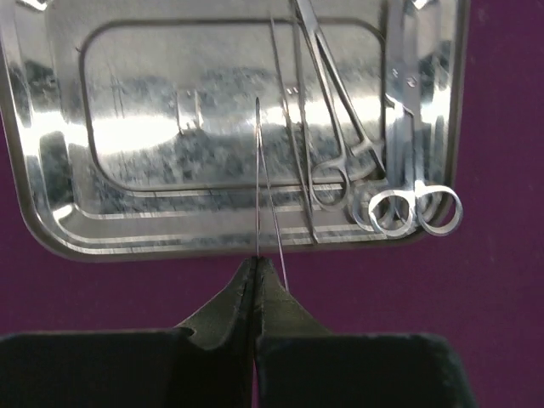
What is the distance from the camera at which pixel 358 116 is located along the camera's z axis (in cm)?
19.1

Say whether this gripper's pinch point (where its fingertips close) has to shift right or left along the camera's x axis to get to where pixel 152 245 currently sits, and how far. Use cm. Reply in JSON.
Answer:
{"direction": "left", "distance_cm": 6.7}

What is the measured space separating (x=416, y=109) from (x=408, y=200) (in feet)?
0.172

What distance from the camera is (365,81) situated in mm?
186

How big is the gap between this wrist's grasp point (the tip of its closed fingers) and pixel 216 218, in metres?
0.061

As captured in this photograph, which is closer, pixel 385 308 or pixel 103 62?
pixel 103 62

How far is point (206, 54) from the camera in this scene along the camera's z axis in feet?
0.588

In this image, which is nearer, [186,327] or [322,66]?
[186,327]

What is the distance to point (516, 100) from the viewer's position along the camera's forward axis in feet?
0.641

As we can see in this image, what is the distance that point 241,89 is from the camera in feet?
0.604

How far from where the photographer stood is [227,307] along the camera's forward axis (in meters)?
0.089

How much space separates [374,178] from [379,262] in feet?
0.181

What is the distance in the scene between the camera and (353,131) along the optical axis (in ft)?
0.632

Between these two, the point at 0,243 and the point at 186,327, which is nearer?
the point at 186,327

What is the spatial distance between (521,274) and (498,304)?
0.025 m

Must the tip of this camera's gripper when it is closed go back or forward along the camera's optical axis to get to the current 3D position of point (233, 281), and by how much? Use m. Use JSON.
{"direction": "back", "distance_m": 0.036}

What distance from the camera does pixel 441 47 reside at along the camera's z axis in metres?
0.183

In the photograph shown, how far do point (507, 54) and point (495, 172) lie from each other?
69mm

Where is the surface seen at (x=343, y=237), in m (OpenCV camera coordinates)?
(0.041, 0.019, 0.203)

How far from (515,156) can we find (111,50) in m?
0.244

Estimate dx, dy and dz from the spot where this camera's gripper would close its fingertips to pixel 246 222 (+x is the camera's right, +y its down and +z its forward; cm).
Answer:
(-1.0, -1.5, 5.2)

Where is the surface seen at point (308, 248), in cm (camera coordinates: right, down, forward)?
(1.9, 2.6, 20.4)

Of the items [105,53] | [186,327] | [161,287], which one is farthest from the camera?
[161,287]

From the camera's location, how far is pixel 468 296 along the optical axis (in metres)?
0.221

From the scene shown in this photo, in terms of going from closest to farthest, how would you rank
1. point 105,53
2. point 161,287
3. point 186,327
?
point 186,327 → point 105,53 → point 161,287

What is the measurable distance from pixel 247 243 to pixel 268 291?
102 mm

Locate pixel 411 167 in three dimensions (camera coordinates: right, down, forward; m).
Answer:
(0.078, -0.023, 0.193)
